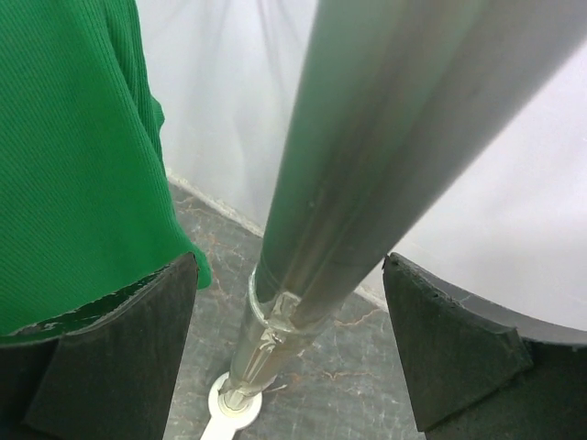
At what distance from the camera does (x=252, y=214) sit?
483mm

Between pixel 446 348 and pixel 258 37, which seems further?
pixel 258 37

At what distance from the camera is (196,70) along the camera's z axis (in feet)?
1.097

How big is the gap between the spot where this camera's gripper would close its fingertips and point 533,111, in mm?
180

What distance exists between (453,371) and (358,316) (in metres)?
0.396

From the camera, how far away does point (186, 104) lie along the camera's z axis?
382mm

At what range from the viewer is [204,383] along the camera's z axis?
0.404m

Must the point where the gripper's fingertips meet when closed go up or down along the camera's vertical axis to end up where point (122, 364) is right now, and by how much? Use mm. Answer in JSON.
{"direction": "down", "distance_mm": 17}

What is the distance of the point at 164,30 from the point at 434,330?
339 mm

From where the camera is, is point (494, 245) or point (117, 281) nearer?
point (117, 281)

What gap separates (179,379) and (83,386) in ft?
1.232

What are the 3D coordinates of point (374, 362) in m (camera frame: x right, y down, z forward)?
(0.101, 0.176, 0.443)

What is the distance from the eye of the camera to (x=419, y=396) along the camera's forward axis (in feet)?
0.354

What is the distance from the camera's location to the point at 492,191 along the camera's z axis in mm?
267

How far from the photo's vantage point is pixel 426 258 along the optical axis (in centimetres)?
36.6

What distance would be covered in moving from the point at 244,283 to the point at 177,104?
233mm

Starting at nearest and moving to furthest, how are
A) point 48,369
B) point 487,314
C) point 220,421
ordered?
1. point 48,369
2. point 487,314
3. point 220,421

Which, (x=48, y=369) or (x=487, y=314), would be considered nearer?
(x=48, y=369)

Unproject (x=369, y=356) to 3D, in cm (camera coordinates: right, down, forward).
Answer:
(9.5, 16.9, 44.5)

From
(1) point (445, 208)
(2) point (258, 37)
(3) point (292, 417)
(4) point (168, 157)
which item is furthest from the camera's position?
(4) point (168, 157)

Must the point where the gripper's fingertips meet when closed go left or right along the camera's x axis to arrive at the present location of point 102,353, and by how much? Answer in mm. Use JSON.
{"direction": "left", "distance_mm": 38}

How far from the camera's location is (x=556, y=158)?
0.225m

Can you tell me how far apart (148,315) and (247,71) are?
0.255 meters

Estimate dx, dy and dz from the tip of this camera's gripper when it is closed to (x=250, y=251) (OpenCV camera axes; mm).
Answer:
(-56, 25, 343)

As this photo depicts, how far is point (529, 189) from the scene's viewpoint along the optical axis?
250 mm

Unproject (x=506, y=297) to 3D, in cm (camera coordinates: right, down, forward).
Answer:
(21.2, 7.6, 35.2)
